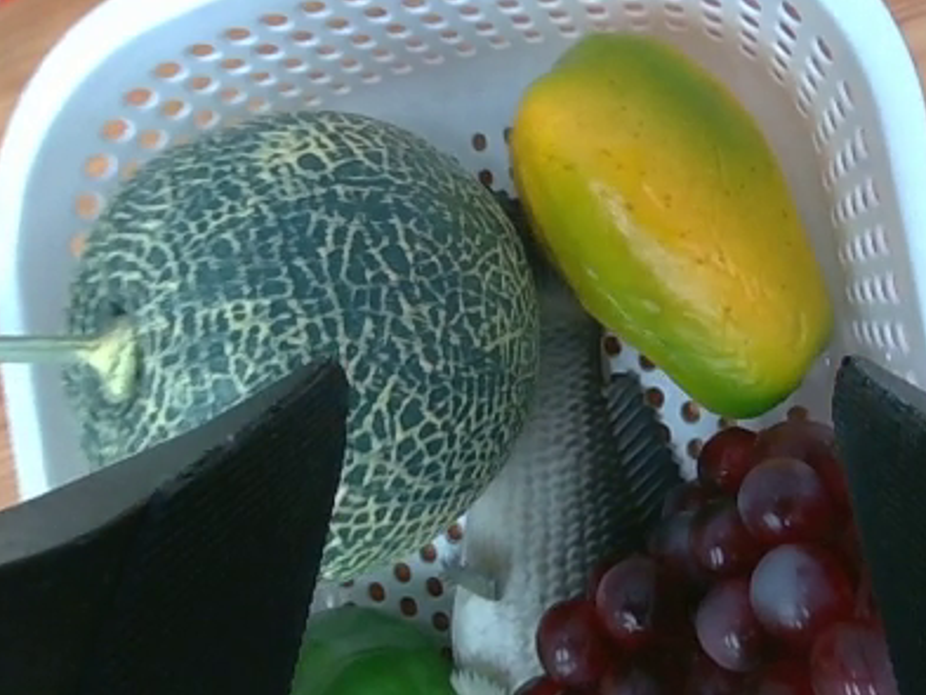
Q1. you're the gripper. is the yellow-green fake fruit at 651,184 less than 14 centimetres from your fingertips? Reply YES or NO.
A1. YES

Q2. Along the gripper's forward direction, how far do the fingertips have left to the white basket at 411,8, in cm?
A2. 13.1

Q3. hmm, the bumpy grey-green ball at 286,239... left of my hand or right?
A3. left

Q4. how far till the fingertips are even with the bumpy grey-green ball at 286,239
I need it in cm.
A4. 4.5

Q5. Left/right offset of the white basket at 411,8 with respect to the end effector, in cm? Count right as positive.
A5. -5.0

